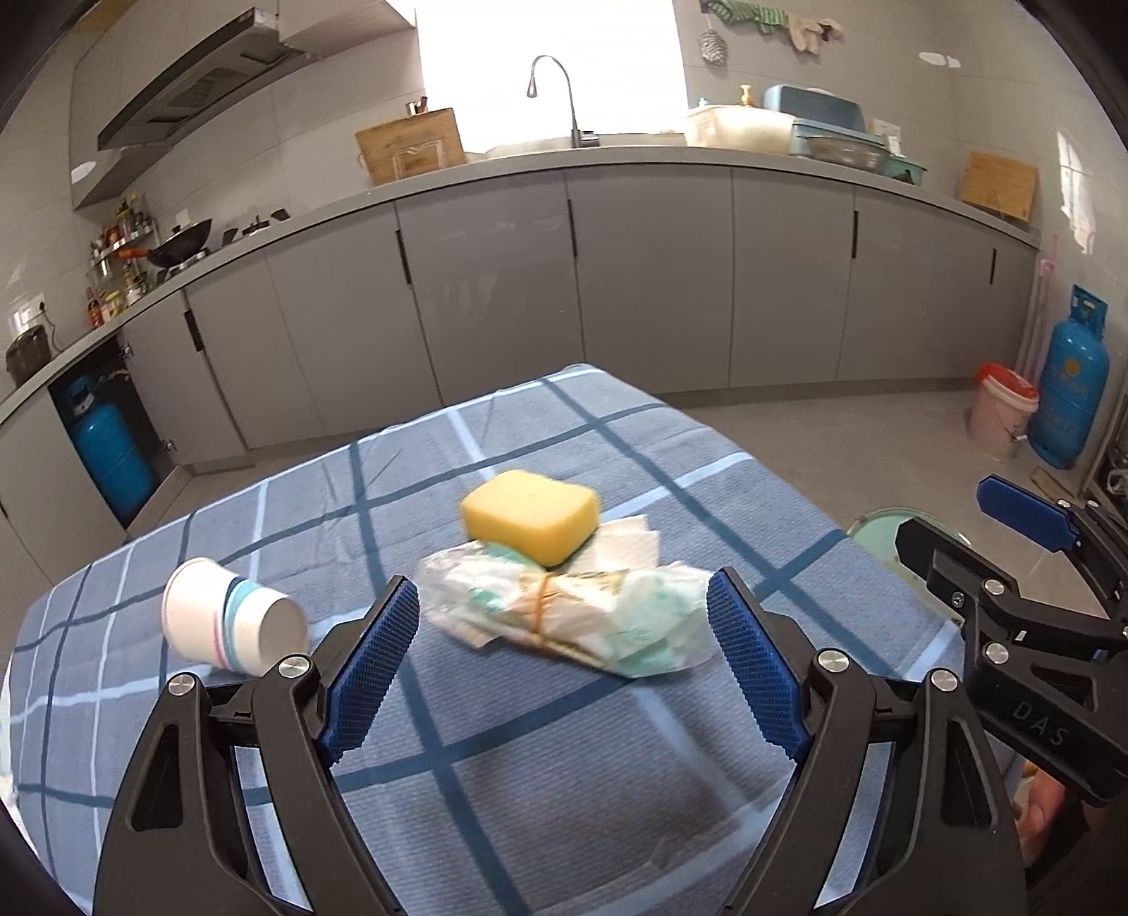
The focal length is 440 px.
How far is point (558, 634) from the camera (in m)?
0.186
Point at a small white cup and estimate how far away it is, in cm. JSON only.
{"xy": [221, 618], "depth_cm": 17.6}
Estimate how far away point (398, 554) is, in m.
0.281
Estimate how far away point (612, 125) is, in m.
1.209
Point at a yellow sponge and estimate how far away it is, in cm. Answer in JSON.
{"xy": [530, 513], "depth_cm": 22.9}
